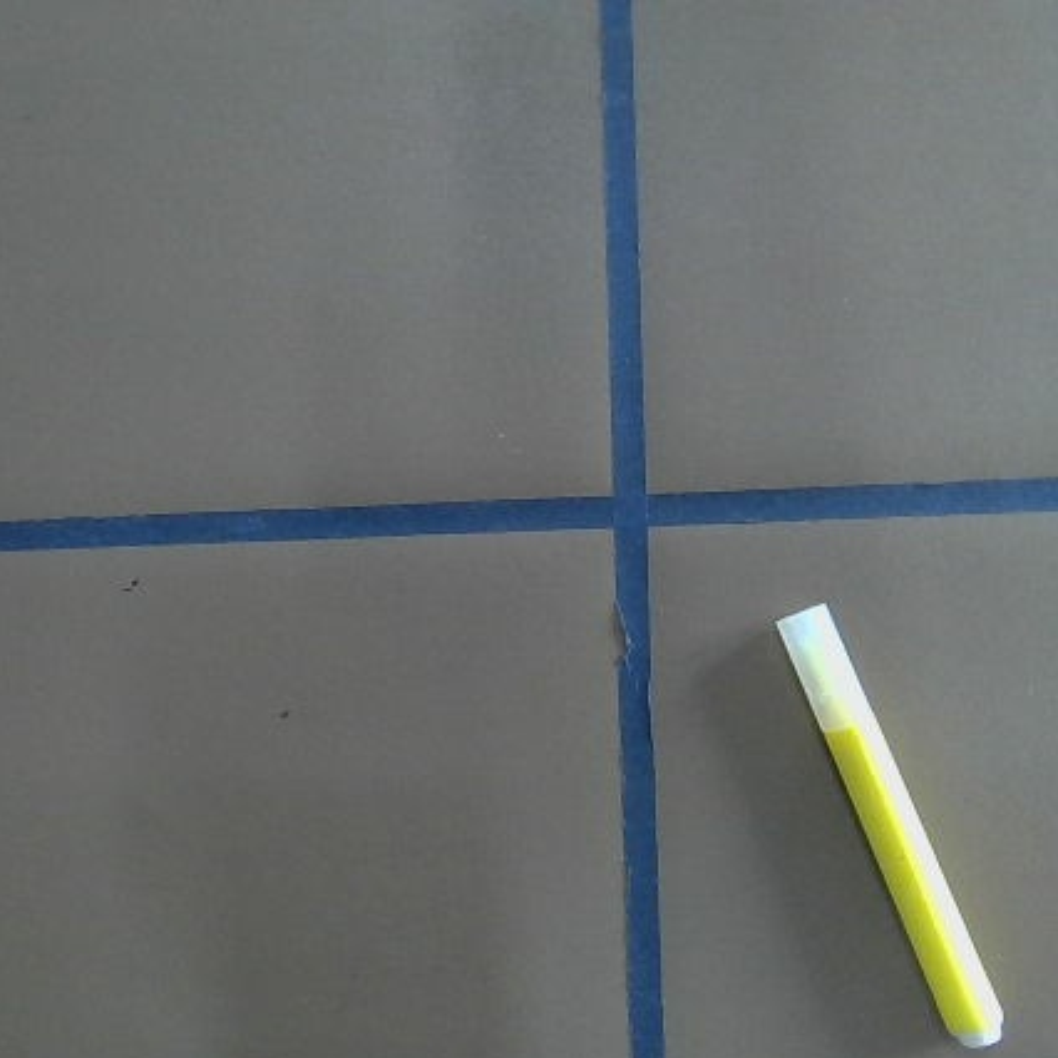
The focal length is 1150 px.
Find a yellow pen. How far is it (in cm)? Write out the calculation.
Position in the image: (954, 974)
Edge pixels: (802, 612), (985, 1045)
Size in the image = √((985 - 802)² + (1045 - 612)²) = 470 px
Actual size ≈ 13.2 cm
Distance from the camera = focal length × actual size / size in the image = 1150 × 13.2 / 470 = 32.3 cm
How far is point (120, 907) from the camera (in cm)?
36.2
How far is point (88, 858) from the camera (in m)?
0.364
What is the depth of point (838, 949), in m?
0.340
